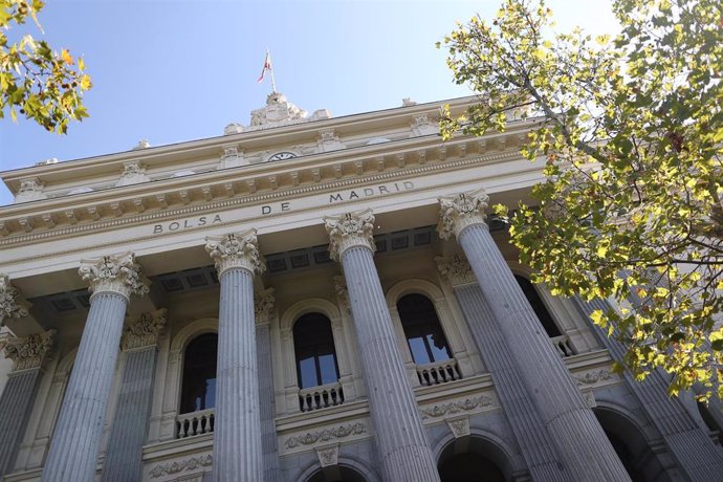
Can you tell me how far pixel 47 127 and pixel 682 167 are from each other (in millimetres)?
8830

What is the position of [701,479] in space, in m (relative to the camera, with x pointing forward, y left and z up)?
(10.96, -7.22, -5.06)

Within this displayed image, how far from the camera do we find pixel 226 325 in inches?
490

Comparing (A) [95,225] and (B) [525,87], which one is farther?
(A) [95,225]

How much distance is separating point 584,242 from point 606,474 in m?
4.46

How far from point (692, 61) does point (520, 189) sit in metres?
7.68

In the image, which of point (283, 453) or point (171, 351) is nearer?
point (283, 453)

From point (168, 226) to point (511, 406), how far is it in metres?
10.7

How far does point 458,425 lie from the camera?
13.1 metres

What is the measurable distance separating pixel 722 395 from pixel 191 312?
1443 centimetres

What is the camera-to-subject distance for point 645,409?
12.5 m

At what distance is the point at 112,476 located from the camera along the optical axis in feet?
41.3

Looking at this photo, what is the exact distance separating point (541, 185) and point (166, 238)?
10.6 meters

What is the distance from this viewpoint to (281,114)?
68.4 feet

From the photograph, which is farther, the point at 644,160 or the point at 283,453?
the point at 283,453

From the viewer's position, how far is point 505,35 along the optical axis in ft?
35.9

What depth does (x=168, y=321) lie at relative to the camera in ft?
54.6

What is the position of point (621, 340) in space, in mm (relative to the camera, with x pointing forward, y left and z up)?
(7180, -3619, -1376)

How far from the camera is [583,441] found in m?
9.73

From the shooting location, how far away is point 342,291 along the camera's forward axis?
54.5 feet

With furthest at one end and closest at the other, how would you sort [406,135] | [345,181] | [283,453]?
1. [406,135]
2. [345,181]
3. [283,453]

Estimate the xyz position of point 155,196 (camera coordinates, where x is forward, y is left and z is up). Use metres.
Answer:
(15.08, 6.01, 1.30)

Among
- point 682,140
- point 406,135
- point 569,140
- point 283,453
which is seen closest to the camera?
point 682,140
